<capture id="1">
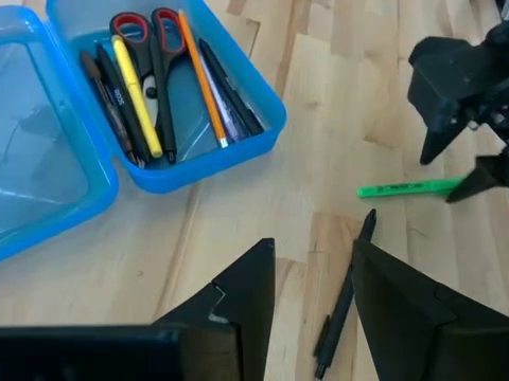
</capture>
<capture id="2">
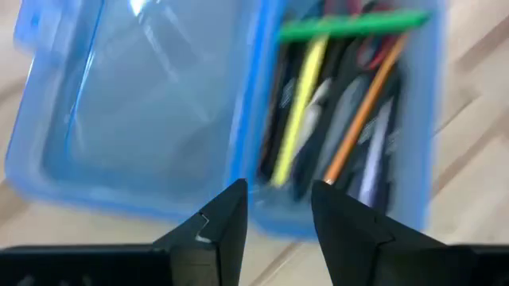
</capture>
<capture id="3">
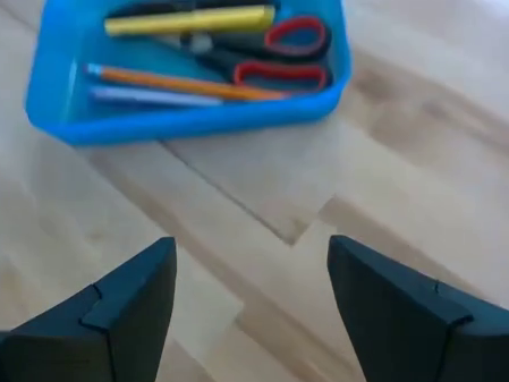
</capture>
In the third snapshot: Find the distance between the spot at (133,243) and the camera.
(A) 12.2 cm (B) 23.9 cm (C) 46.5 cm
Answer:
B
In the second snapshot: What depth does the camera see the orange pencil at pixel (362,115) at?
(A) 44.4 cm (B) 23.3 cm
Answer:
B
